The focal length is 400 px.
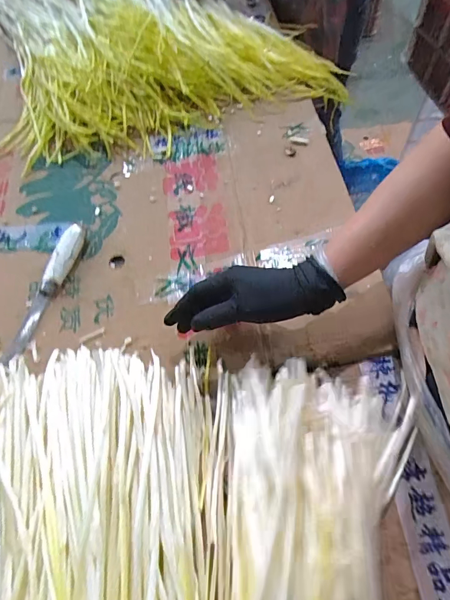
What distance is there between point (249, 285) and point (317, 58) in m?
0.522

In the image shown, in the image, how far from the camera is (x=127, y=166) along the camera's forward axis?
1.963 ft

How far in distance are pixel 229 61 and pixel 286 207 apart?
297 millimetres

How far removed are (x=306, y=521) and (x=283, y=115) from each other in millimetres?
541

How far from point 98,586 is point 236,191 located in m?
0.442

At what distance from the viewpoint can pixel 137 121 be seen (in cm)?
61.0

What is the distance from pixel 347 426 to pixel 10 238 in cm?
47.2

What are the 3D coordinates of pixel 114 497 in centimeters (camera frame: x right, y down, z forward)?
(-8.8, 15.8, 33.7)

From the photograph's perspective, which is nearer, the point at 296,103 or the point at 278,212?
the point at 278,212

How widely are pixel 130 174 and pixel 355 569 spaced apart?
52.1 cm

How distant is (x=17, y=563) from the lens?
324mm

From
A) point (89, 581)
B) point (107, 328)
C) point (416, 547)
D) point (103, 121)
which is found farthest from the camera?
point (103, 121)

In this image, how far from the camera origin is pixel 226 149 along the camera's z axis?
23.08 inches

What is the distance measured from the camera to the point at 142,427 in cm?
36.6

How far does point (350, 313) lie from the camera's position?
44.9cm

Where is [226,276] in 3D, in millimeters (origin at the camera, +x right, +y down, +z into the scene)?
(1, -23, 375)

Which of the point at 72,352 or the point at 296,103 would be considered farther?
the point at 296,103

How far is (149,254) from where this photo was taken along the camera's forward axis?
0.517m

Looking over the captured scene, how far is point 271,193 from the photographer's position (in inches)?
21.32

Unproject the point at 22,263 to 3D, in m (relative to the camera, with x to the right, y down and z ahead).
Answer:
(-0.255, -0.047, 0.516)

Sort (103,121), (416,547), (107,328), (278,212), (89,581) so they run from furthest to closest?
(103,121)
(278,212)
(107,328)
(416,547)
(89,581)

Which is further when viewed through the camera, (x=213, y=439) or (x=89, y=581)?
(x=213, y=439)

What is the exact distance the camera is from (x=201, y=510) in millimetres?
371
